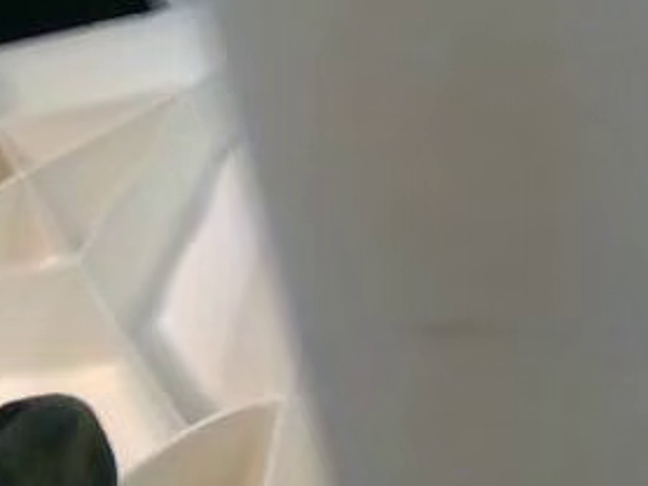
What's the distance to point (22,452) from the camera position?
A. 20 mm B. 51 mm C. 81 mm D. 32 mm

C

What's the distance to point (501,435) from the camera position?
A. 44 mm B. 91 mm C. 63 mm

C

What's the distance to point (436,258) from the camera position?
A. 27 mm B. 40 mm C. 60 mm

C

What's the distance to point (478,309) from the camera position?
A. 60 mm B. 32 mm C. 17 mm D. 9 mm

A

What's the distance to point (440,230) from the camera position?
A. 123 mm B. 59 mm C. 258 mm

B

